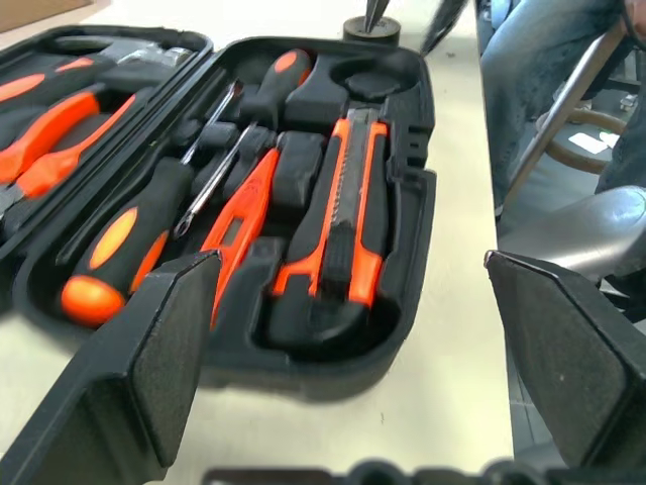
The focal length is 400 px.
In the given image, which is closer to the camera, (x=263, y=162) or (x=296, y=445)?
(x=296, y=445)

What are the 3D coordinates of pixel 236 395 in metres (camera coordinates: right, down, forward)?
(-0.031, 0.056, 0.144)

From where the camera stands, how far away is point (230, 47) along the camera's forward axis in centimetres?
27.8

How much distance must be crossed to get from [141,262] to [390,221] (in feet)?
0.341

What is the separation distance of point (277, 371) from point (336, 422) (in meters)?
0.033

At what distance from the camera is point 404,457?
0.415ft

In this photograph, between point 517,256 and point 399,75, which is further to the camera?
point 399,75

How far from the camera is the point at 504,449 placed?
0.417 feet

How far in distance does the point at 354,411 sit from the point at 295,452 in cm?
2.4

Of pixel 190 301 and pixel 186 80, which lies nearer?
pixel 190 301

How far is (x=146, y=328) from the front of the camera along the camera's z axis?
0.064 metres

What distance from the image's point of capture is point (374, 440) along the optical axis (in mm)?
131

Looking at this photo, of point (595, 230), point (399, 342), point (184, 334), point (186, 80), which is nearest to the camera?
point (184, 334)

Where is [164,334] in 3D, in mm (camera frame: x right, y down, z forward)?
(-27, 16, 68)

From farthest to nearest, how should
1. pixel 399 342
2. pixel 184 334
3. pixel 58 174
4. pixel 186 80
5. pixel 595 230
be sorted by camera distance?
pixel 595 230, pixel 186 80, pixel 58 174, pixel 399 342, pixel 184 334

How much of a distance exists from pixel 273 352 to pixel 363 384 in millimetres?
33

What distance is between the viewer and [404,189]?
0.591ft

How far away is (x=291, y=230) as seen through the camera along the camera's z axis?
0.611 feet

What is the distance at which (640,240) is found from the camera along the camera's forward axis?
1.382 feet

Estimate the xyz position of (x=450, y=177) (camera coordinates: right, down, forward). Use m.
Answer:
(0.074, -0.038, 0.231)

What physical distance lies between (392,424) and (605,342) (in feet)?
0.288

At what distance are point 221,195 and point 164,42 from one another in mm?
185

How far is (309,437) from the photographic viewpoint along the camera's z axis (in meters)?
0.133
